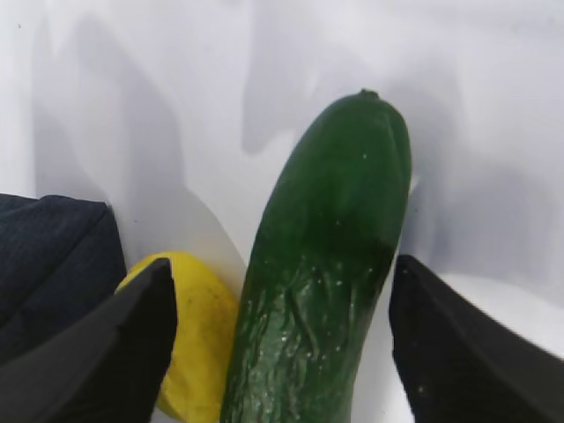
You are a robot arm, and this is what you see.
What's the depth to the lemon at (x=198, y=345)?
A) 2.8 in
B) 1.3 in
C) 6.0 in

C)

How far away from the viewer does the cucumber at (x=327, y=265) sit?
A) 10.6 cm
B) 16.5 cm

A)

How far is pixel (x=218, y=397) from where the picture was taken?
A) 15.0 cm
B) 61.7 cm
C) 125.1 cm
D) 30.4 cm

A)

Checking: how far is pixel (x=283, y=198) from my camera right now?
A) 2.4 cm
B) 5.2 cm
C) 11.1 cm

C)

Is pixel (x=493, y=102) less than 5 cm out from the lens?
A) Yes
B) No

B)

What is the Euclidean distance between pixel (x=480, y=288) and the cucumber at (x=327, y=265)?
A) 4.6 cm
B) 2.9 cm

A)

